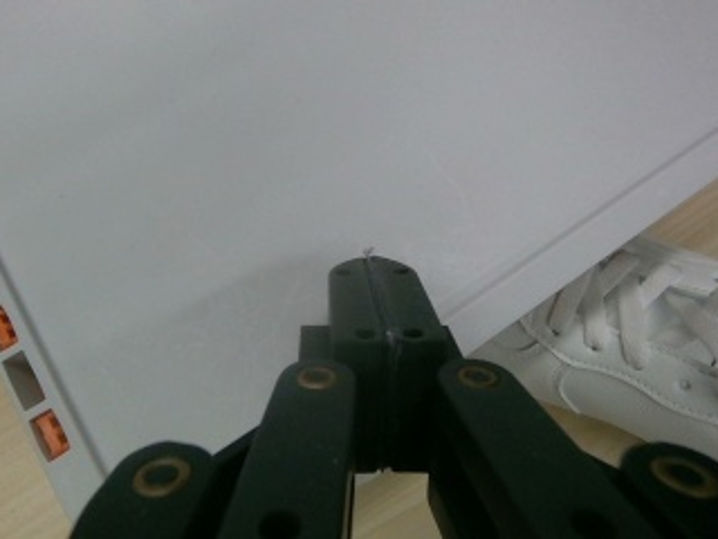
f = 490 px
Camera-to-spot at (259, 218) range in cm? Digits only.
12.6

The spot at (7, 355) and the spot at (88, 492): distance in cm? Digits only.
3.7

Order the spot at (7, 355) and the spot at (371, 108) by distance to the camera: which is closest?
spot at (7, 355)

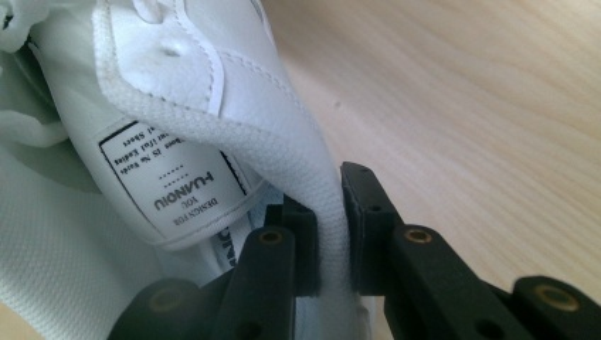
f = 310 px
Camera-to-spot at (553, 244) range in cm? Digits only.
18.4

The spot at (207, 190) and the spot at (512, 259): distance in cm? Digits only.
18.6

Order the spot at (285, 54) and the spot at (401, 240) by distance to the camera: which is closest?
spot at (401, 240)

